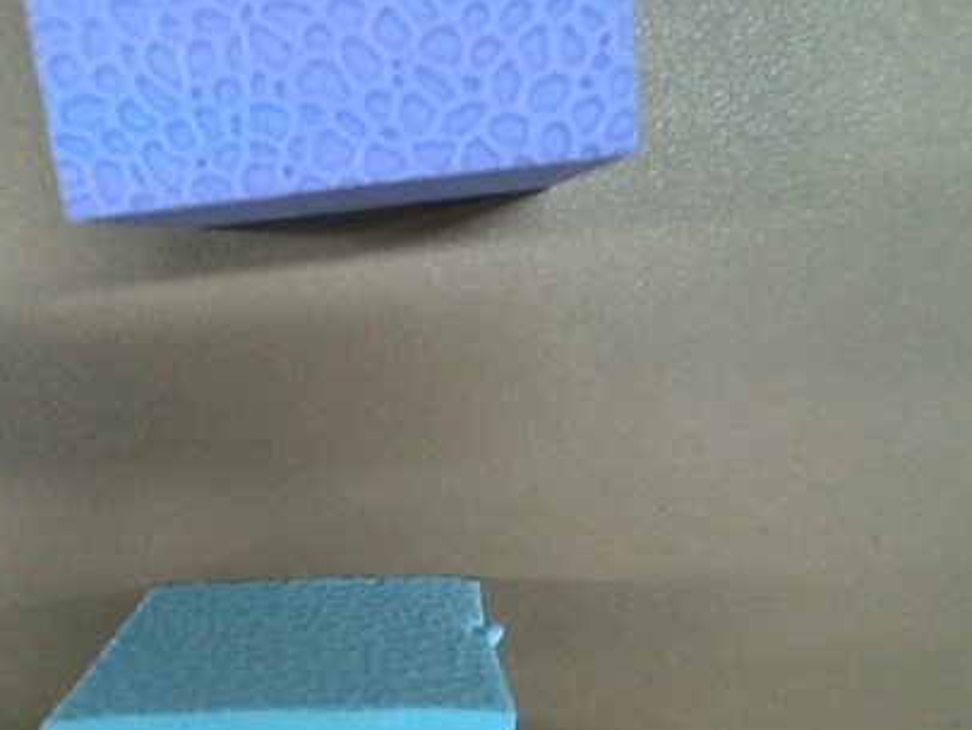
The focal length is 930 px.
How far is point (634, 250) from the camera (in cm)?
15.0
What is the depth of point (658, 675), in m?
0.170
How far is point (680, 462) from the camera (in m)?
0.159
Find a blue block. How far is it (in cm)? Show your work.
Pixel: (246, 70)
Opposite edges: (39, 73), (634, 73)
Apparent size = 634 - 39 = 595 px
Actual size: about 5.7 cm
Distance = focal length * actual size / apparent size = 930 * 5.7 / 595 = 8.9 cm
